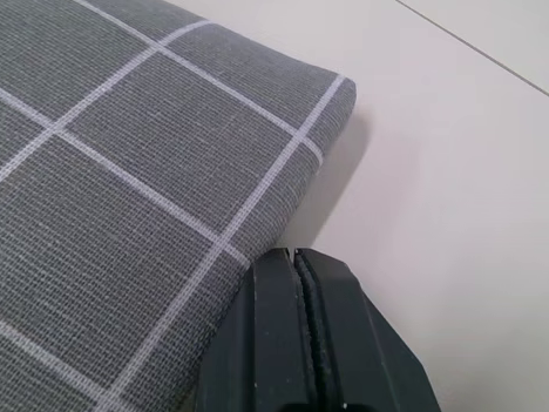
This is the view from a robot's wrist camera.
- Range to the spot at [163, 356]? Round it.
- 7cm
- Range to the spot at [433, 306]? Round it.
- 11cm
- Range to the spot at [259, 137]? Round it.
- 10cm
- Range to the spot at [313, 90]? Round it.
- 12cm
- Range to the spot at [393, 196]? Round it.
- 12cm
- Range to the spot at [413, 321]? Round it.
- 10cm
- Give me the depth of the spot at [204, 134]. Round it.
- 10cm
